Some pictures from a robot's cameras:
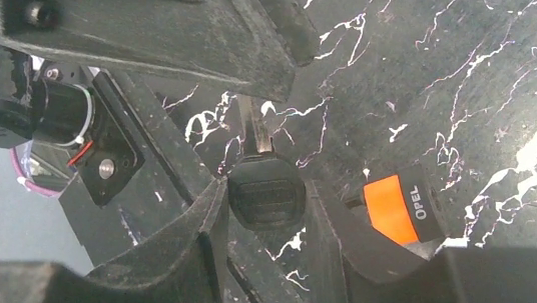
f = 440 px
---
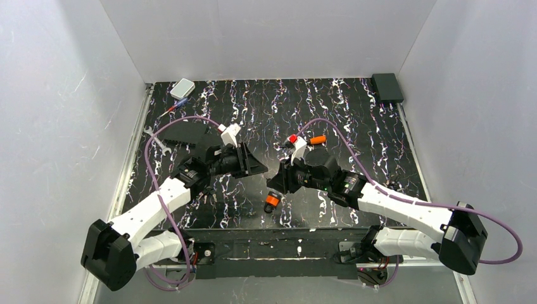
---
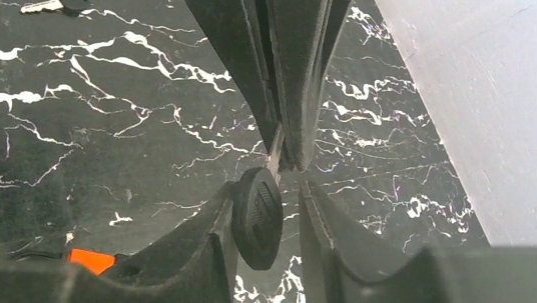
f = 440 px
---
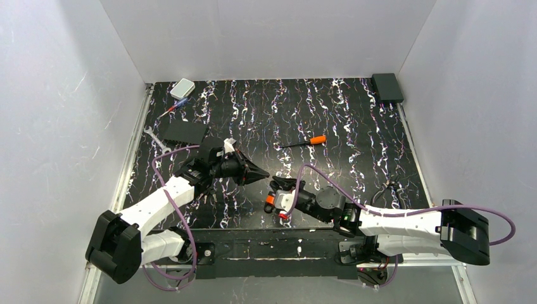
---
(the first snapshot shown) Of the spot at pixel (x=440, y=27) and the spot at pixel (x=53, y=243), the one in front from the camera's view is the spot at pixel (x=440, y=27).
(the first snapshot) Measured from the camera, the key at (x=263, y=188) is 146 mm away.
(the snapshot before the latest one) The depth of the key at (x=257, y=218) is 132 mm.
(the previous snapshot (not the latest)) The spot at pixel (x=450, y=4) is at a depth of 688 mm.
